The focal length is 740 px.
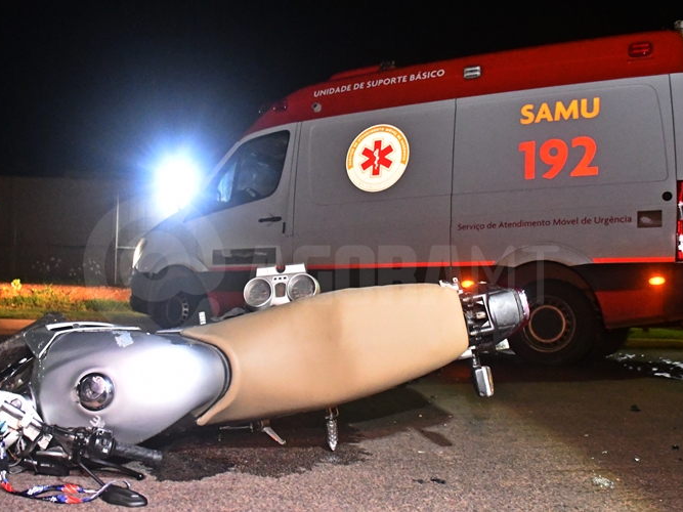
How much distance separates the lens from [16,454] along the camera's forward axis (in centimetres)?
308

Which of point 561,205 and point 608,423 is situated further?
point 561,205

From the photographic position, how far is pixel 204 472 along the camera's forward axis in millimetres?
3529

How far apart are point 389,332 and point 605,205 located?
134 inches

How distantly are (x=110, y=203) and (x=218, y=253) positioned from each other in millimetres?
10474

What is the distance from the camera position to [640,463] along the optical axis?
12.9 feet

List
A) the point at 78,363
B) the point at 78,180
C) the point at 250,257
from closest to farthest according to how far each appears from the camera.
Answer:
the point at 78,363
the point at 250,257
the point at 78,180

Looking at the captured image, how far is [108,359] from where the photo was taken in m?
3.14

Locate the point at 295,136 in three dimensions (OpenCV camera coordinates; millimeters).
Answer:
(-479, -1238, 7625)

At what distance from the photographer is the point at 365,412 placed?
4.99 metres

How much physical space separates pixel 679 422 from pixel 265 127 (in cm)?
495

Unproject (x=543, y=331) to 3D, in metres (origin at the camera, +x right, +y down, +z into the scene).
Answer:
(1.85, 0.69, 6.83)

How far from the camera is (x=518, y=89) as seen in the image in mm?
6571

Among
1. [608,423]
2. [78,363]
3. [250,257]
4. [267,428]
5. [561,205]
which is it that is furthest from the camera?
[250,257]

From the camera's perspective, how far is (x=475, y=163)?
666 centimetres

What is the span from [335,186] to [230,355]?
4.19m

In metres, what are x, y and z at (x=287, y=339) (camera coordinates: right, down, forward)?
(-0.25, 0.38, 3.32)

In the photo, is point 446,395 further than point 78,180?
No

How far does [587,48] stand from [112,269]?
499 inches

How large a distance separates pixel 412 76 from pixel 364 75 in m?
0.58

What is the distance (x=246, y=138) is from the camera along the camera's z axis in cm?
803

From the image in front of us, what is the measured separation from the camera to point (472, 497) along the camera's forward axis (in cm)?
330

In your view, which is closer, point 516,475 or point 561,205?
point 516,475
